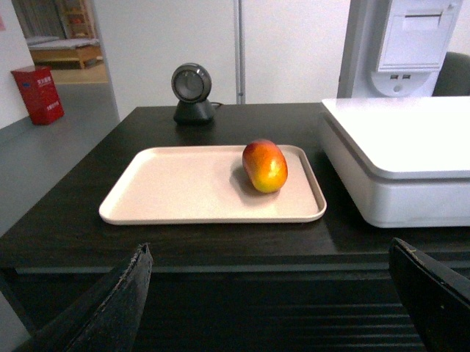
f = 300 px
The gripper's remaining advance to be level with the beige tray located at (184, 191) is 12.0 in.
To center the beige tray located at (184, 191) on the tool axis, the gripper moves 3.7 in left and 6.6 in down.
